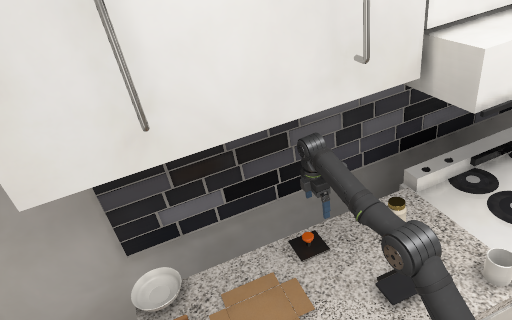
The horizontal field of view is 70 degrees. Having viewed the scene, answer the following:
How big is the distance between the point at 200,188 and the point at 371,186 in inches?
37.00

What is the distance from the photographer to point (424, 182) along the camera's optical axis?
155.3 cm

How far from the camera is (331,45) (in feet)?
3.155

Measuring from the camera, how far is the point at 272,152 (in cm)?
152.0

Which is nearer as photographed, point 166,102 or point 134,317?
point 166,102

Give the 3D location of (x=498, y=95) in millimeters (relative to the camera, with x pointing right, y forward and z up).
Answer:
(669, 1015, 178)

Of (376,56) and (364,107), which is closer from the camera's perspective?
(376,56)

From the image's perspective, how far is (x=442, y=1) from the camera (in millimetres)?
1035

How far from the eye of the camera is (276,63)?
3.048ft

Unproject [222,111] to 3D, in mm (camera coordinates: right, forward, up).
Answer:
(-85, 936, 123)

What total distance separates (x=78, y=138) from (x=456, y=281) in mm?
1181

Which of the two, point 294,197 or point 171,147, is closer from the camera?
point 171,147

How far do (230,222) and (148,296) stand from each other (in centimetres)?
50.2

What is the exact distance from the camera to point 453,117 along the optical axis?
1.817m

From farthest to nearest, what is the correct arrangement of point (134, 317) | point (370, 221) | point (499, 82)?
point (134, 317) → point (499, 82) → point (370, 221)

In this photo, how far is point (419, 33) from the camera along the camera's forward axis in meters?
1.045

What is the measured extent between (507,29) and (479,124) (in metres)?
1.143

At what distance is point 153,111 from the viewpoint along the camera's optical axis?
87.2cm

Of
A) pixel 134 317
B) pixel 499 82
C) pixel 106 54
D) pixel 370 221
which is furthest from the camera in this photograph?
pixel 134 317

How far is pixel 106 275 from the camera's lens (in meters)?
1.577

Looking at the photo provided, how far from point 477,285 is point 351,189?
586 mm

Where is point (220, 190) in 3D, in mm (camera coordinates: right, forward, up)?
(-146, 1514, -126)

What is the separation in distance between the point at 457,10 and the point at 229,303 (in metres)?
1.150
